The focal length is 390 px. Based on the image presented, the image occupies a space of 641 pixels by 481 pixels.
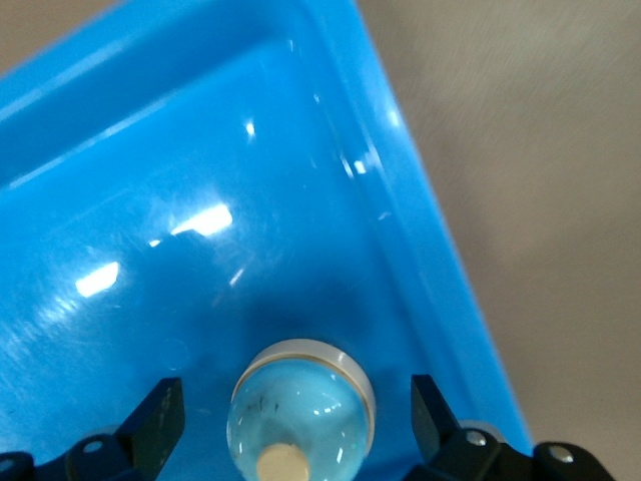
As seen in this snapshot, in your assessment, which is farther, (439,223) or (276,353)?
(276,353)

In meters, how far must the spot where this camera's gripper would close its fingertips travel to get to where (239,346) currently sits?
0.036

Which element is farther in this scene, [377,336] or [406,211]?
[377,336]

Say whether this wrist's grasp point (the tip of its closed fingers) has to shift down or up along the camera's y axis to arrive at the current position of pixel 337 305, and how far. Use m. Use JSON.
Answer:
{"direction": "up", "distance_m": 0.032}

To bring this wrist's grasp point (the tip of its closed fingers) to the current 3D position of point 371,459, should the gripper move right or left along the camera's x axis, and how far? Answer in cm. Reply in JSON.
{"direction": "right", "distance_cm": 3.4}

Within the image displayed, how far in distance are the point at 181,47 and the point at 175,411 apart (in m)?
0.137

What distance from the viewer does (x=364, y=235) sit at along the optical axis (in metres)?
0.164

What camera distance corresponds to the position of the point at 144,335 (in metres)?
0.191

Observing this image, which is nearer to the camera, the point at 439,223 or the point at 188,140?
the point at 439,223

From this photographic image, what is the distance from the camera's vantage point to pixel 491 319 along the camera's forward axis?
0.166 meters

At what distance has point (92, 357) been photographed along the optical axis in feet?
0.649

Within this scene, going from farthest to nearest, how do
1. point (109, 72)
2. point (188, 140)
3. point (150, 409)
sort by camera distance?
point (188, 140)
point (109, 72)
point (150, 409)

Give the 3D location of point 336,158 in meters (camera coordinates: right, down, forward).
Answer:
(0.005, -0.034, 0.161)

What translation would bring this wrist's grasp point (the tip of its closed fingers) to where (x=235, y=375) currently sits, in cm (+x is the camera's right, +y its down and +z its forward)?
(-3.1, 0.4, 2.3)

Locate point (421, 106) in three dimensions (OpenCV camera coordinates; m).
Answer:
(0.040, -0.055, 0.157)

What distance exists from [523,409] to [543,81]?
0.138 meters

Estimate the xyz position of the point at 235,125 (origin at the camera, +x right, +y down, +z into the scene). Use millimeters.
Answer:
(-37, -50, 165)

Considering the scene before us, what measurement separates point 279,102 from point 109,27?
0.066 meters

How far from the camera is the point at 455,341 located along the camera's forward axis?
0.137 meters

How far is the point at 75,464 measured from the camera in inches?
3.82

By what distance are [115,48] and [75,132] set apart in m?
0.053

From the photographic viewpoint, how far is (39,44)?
0.180 meters

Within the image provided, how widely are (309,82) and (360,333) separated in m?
0.109

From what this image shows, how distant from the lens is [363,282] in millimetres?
168

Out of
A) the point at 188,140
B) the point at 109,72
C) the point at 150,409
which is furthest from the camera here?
the point at 188,140

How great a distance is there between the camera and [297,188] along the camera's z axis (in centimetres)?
16.5
